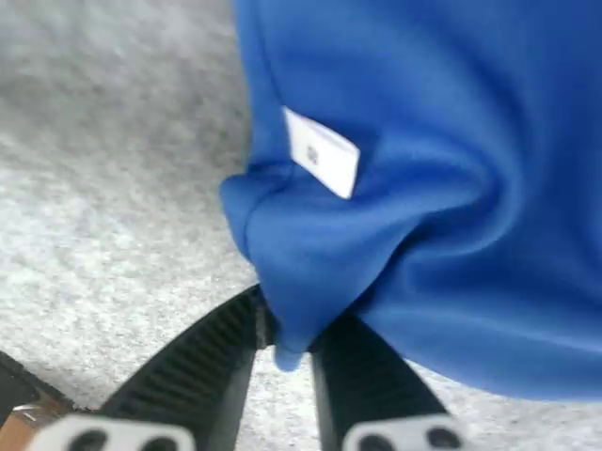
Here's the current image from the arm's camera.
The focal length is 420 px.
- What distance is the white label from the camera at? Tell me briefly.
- Around 8.7cm.
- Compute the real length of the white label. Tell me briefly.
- Around 1.8cm long.
